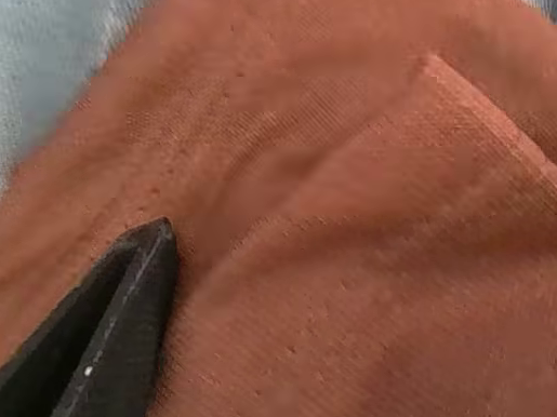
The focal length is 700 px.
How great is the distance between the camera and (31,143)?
15.5 centimetres

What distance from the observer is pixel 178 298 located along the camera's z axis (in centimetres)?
12.5

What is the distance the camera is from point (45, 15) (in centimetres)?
15.1

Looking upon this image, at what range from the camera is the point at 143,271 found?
0.11 m
